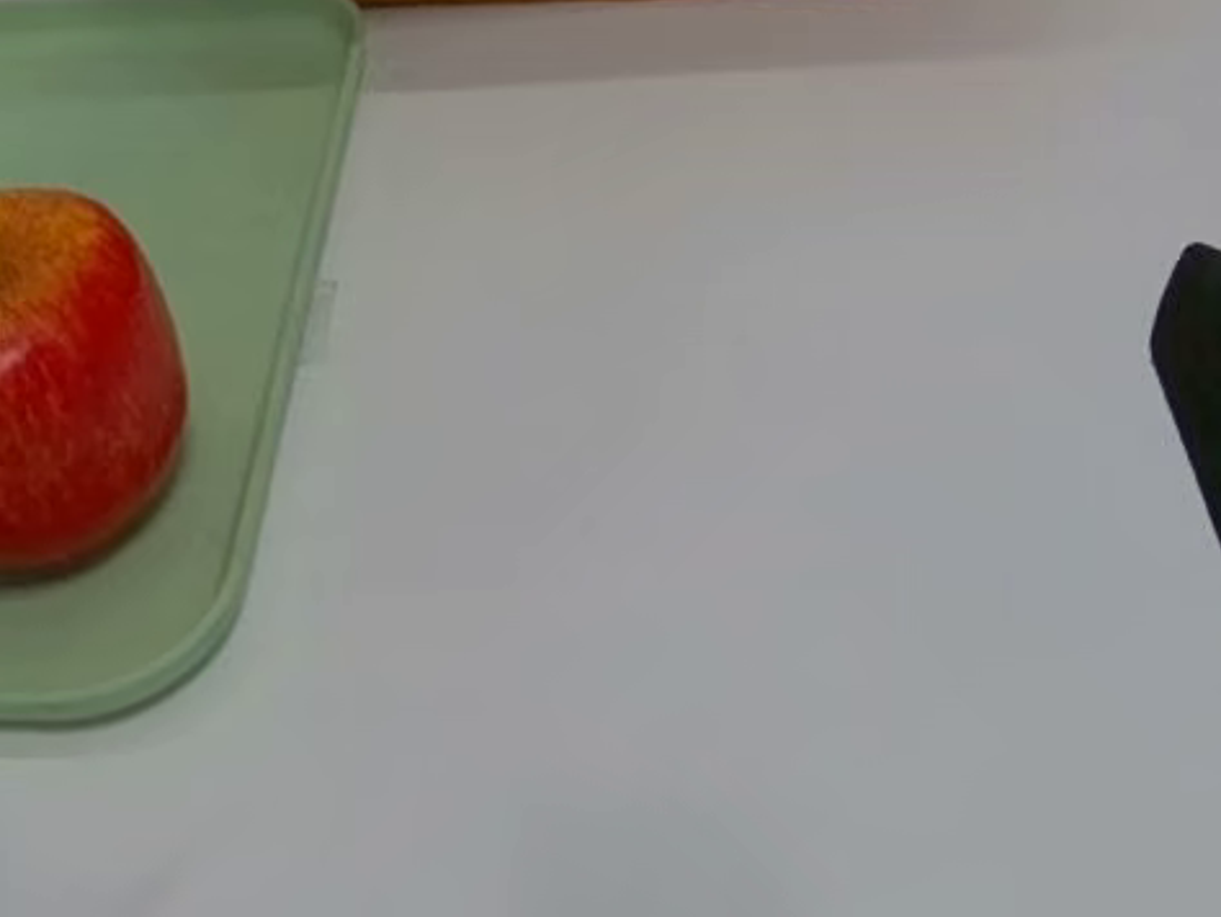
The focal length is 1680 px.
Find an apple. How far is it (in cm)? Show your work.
Pixel: (19, 377)
Opposite edges: (20, 579), (28, 187)
Apparent size = √((28 - 20)² + (579 - 187)²) = 392 px
Physical size ≈ 8.1 cm
Depth = focal length · physical size / apparent size = 1680 · 8.1 / 392 = 34.7 cm
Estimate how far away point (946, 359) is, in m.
0.38
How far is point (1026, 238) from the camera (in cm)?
39.9
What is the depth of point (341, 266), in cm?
42.9
